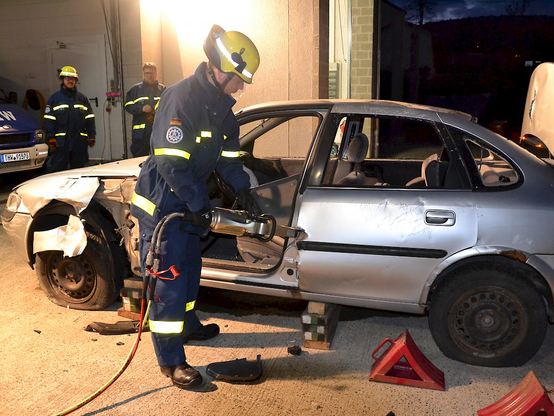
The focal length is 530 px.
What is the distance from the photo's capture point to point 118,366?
10.9 ft

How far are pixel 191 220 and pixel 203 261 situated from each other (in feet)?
2.83

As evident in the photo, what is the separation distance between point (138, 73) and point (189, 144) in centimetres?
644

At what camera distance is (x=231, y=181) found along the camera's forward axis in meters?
3.54

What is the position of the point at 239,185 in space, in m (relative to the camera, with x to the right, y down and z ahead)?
(-0.25, -0.15, 3.54)

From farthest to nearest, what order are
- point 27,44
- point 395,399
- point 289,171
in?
1. point 27,44
2. point 289,171
3. point 395,399

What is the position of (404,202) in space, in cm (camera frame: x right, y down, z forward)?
(76, -4, 318)

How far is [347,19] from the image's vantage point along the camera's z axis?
1216 cm

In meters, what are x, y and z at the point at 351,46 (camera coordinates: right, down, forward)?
(1.71, -3.71, 12.28)

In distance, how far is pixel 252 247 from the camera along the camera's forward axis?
4.03 metres

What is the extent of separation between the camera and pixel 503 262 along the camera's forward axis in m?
3.12

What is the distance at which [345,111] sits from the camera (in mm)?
3475

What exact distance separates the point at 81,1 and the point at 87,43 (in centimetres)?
90

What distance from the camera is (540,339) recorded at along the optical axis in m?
3.14

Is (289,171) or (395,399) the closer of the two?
(395,399)

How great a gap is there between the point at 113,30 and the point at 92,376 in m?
7.35

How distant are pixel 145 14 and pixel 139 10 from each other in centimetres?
12

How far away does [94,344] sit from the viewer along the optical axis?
363 cm

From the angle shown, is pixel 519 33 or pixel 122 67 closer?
pixel 122 67

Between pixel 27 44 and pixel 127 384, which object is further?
pixel 27 44

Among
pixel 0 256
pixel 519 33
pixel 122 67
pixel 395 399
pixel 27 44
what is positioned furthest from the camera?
pixel 519 33

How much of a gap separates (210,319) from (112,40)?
6673 millimetres

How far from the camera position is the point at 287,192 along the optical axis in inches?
145
